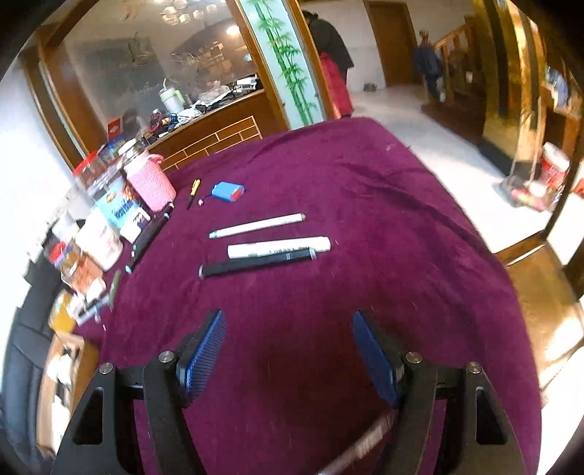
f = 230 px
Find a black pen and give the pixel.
x=255, y=263
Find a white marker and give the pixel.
x=279, y=247
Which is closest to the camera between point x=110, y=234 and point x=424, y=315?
point x=424, y=315
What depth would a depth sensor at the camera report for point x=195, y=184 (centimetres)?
around 47.2 cm
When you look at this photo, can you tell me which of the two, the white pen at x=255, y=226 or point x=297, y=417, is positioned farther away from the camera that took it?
the white pen at x=255, y=226
